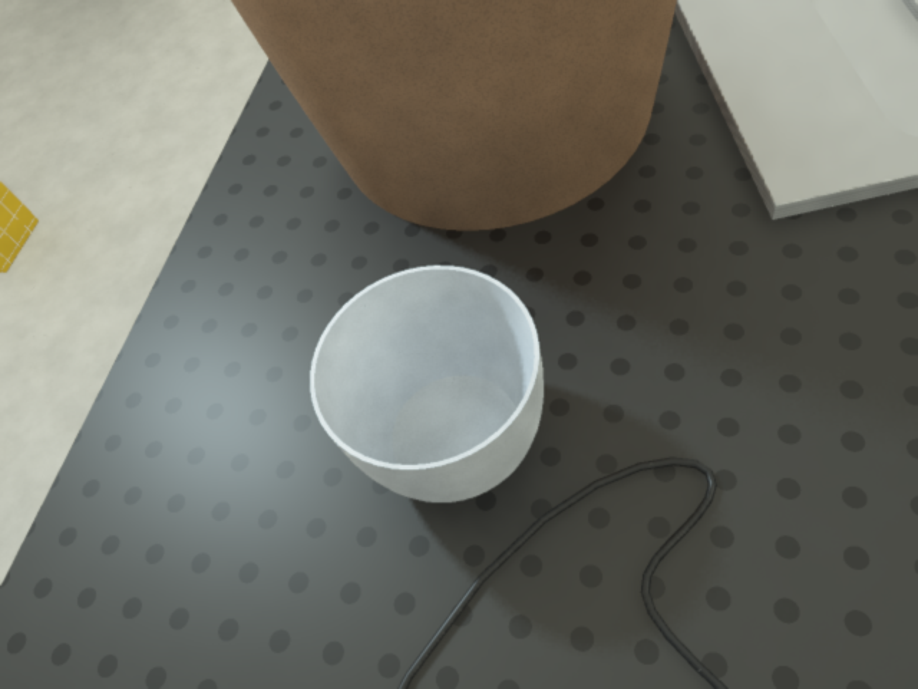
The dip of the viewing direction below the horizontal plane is 56°.
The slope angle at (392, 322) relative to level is 84°.
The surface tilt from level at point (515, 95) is 83°.
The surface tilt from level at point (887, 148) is 0°.
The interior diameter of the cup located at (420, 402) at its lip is 8 centimeters.
